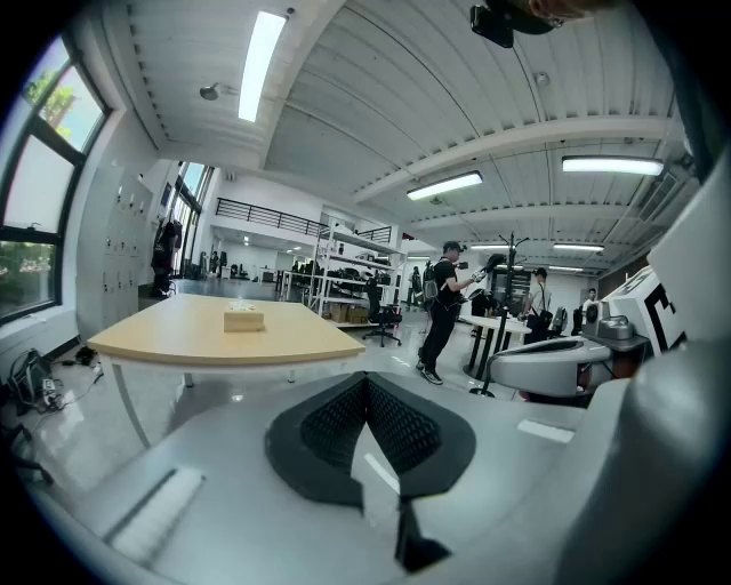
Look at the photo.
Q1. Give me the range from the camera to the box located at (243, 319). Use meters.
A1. 0.59 m

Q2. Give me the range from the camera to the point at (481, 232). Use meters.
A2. 3.77 m

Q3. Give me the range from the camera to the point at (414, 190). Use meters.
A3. 2.33 m

